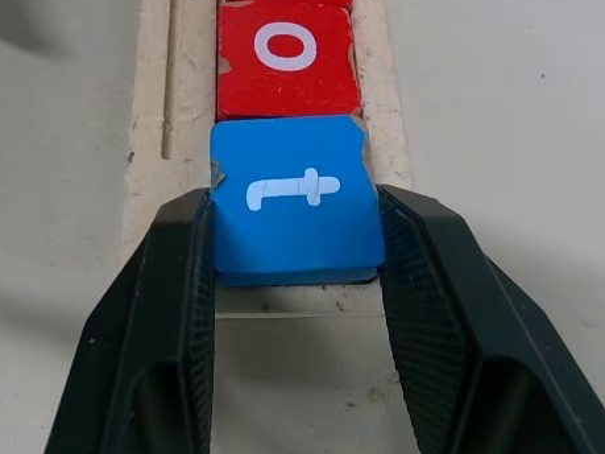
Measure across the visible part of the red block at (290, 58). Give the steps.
Actual size: about 2.9 cm
Endpoints: (219, 61), (352, 56)
Apparent size = sqrt((352 - 219)^2 + (61 - 56)^2) = 133 px
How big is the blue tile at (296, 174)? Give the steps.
Actual size: about 3.0 cm
Endpoints: (294, 117), (300, 282)
Apparent size = sqrt((300 - 294)^2 + (282 - 117)^2) = 165 px
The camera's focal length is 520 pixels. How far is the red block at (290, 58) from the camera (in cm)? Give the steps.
Distance = focal length * actual size / apparent size = 520 * 2.9 / 133 = 11.3 cm
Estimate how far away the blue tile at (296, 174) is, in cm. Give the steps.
Distance = focal length * actual size / apparent size = 520 * 3.0 / 165 = 9.5 cm
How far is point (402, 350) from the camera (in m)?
0.081
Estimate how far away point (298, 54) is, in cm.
11.2
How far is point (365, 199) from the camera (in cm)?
9.0
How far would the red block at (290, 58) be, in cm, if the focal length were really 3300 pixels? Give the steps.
Distance = focal length * actual size / apparent size = 3300 * 2.9 / 133 = 72.0 cm
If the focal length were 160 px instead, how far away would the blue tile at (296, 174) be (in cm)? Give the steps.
Distance = focal length * actual size / apparent size = 160 * 3.0 / 165 = 2.9 cm
